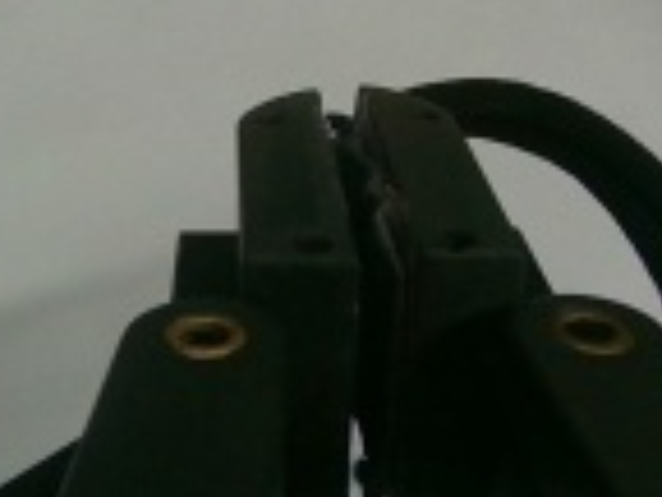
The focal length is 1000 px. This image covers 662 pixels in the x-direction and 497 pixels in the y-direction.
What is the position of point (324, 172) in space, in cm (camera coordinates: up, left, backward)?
(0.7, 0.1, -9.5)

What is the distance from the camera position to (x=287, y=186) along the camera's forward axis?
0.092 m

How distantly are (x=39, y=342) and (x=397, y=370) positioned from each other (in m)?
0.151

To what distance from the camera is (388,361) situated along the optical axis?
0.281ft

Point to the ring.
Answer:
[650, 223]

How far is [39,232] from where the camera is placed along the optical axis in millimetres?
230

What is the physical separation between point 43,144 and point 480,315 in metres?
0.182

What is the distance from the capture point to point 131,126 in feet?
0.816

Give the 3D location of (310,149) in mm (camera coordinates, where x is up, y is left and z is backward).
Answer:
(10, 2, -100)

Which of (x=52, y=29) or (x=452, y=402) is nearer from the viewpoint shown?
(x=452, y=402)

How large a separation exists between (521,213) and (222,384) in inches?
7.80

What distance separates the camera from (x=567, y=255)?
25.6 centimetres

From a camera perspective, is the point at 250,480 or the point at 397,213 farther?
the point at 397,213

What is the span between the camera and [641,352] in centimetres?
7.6

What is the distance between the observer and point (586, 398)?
7.1cm

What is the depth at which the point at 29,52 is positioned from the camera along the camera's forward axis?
0.254 metres

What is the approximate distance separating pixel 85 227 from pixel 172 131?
0.115 feet

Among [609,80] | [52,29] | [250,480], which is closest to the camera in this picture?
[250,480]
